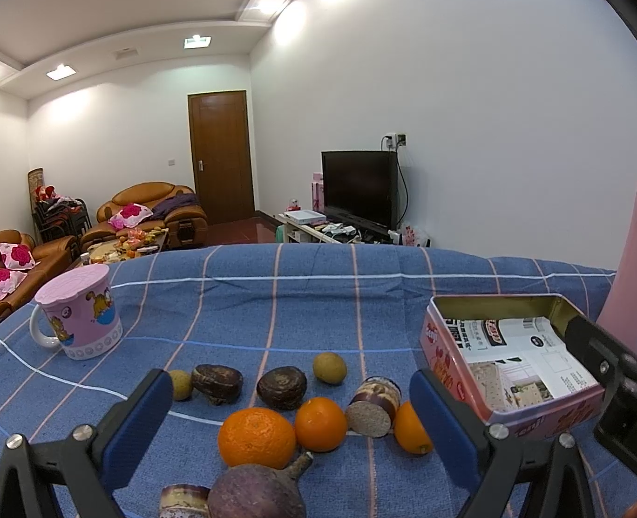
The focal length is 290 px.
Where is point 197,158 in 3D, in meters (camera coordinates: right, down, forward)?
(-1.742, -1.542, 3.786)

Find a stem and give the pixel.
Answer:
(301,465)

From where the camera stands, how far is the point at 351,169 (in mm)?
1805

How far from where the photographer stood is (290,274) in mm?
323

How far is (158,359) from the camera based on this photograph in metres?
0.235

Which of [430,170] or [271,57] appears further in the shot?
[271,57]

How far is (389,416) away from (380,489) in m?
0.049

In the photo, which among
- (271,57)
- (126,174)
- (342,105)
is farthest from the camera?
(126,174)

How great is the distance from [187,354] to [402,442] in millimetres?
208

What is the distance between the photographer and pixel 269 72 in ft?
10.184

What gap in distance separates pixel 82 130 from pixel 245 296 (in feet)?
14.882

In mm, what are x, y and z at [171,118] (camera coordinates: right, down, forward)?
(-2064, -2139, 3417)

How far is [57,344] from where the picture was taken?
0.742 feet

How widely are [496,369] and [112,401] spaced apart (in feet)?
1.151

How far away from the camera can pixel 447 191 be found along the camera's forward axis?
4.402 feet

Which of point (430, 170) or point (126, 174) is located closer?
point (430, 170)

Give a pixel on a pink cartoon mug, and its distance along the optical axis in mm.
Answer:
(80, 316), 214 mm

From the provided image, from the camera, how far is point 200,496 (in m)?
0.096

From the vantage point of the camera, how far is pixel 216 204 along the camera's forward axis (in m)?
4.133
